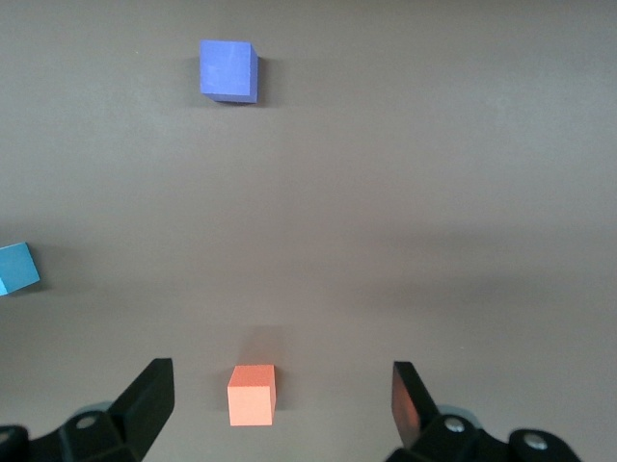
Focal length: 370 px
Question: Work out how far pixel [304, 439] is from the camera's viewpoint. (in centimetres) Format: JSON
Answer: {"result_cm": 61.2}

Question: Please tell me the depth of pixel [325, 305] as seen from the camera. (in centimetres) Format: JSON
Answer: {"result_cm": 56.4}

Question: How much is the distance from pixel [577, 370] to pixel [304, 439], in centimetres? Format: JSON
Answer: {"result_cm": 45.4}

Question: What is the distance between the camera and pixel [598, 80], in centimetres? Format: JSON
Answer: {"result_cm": 50.1}

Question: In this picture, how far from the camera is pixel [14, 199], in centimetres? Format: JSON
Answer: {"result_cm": 52.8}

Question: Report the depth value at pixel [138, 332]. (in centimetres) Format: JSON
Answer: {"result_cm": 57.1}

